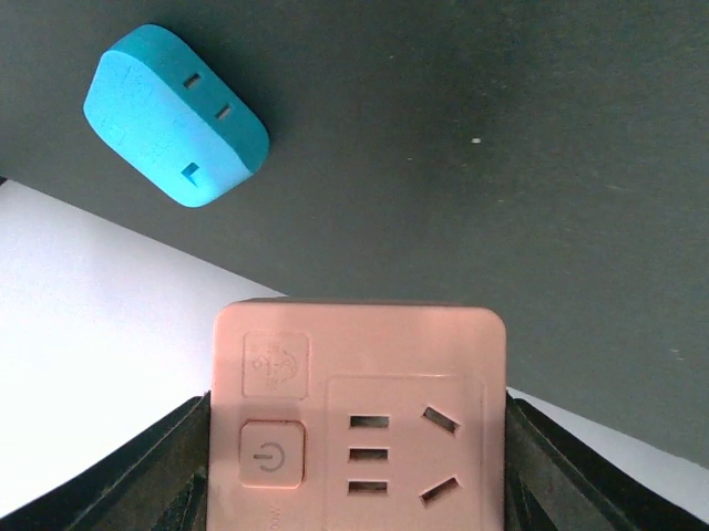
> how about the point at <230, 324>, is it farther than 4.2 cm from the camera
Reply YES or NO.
YES
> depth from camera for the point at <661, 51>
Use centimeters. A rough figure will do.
8
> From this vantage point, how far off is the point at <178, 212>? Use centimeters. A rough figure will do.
24
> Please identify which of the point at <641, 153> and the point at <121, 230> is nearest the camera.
point at <641, 153>
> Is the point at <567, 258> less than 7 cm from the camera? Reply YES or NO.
NO
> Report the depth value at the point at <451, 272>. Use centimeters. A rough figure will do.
18
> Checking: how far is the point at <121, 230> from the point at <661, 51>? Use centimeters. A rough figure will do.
36
